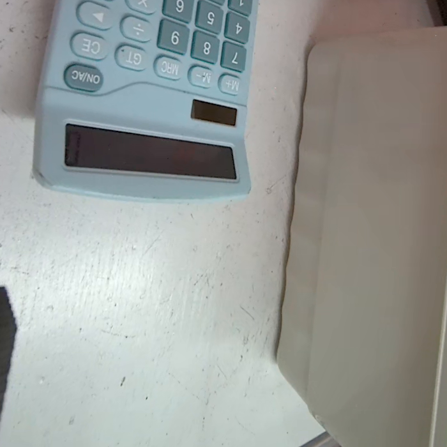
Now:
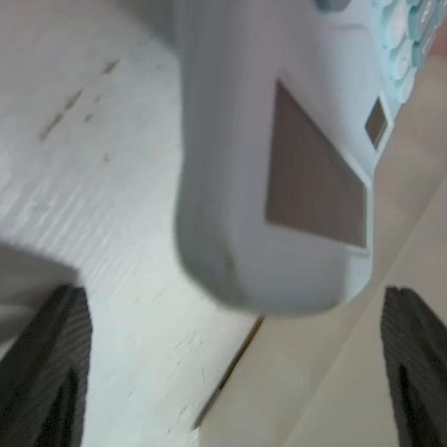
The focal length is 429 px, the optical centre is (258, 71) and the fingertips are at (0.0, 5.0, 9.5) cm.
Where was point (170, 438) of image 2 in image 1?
[247, 364]
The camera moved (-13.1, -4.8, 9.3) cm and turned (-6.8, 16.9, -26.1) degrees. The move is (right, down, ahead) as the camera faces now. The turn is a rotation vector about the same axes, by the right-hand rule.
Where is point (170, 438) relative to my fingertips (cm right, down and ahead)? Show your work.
Same point in image 1: (247, 364)
Lens distortion: small
Without the rotation = (247, 364) rotated by (6.8, -16.9, 26.1) degrees = (2, 256)
Parallax in y = 256 - 438 = -182 px
Pixels from centre = 256 - 71 = 185 px
Depth = (focal length × move down - pixels from centre × move ahead) / parallax = (429 × (-4.8) - 185 × 9.3) / (-182) = (-2059.2 - 1720.5) / (-182) = -3779.7 / (-182) = 20.8 cm
Right of the camera ≈ -4.3 cm
Down from the camera ≈ 16.7 cm
Offset = (right, down, depth) - fingertips = (-4.3, 16.7, 20.8) - (0.0, 5.0, 9.5) = (-4.3, 11.7, 11.3) cm
If I closed now, would that point be between the fingertips? no
